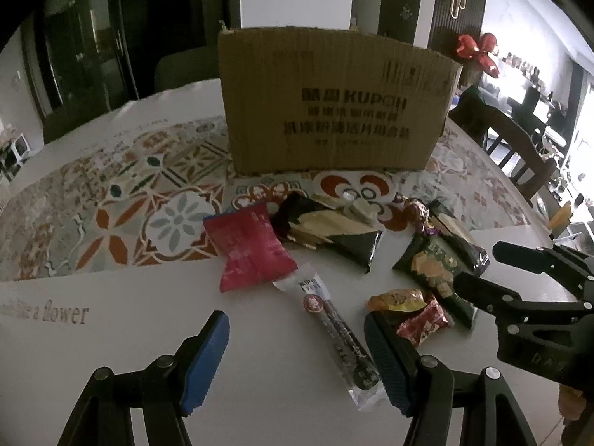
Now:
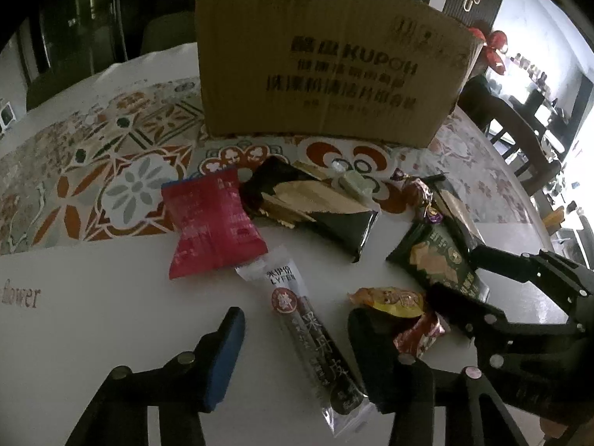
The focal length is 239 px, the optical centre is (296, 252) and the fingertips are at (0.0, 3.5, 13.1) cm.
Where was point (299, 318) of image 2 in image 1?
[325, 315]
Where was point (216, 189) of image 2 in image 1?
[252, 221]
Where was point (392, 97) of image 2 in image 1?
[389, 129]
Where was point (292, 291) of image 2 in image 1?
[319, 296]
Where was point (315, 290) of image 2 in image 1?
[336, 295]
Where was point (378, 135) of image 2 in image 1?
[381, 163]
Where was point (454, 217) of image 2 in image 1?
[449, 230]
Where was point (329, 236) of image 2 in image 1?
[344, 253]
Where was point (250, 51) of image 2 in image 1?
[268, 103]
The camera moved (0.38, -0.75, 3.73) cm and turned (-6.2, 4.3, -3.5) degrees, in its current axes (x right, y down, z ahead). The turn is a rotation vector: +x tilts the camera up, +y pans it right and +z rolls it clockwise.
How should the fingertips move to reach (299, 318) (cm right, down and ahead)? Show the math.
Same point in image 1: (325, 315)
Lens distortion: small
Without the rotation = (325, 315) rotated by (6.2, -4.3, 3.5) degrees = (303, 289)
Parallax in y = 289 - 318 = -29 px
Pixels from centre = 289 - 252 = 37 px
Depth = (focal length × move down - pixels from centre × move ahead) / parallax = (239 × (-0.75) - 37 × 3.73) / (-29) = (-179.25 - 138.01) / (-29) = -317.26 / (-29) = 10.9 cm
Right of the camera = (x - centre x) × depth / focal length = (299 - 296) × 10.9 / 239 = 0.1 cm
Down from the camera = (y - centre y) × depth / focal length = (318 - 252) × 10.9 / 239 = 3.0 cm
Offset = (right, down, depth) - fingertips = (0.1, 3.0, 10.9) - (0.0, 3.5, 13.1) = (0.1, -0.5, -2.2) cm
Between the fingers? yes
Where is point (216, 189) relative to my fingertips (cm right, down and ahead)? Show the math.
Same point in image 1: (252, 221)
Lens distortion: too large to triangulate
Estimated depth ≈ 13.7 cm
Right of the camera ≈ -4.9 cm
Down from the camera ≈ -3.9 cm
Offset = (right, down, depth) - fingertips = (-4.9, -3.9, 13.7) - (0.0, 3.5, 13.1) = (-4.9, -7.4, 0.6) cm
Between the fingers? no
